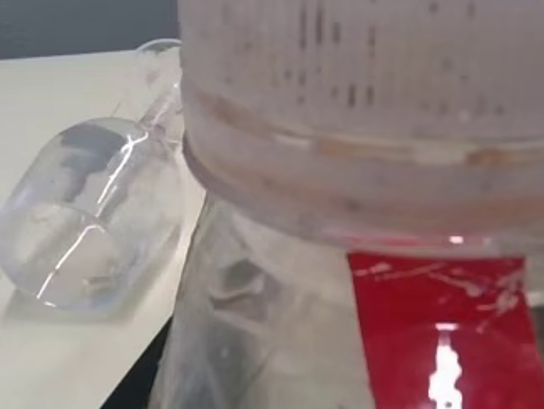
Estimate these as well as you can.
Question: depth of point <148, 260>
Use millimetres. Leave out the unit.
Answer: 341

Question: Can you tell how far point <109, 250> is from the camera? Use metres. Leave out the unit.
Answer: 0.313

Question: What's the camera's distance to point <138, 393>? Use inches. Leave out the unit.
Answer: 2.9

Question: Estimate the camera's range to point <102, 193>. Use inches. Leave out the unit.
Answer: 11.8

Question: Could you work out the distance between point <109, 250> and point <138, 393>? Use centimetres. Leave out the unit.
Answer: 24.6

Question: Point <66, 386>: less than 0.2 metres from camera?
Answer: no

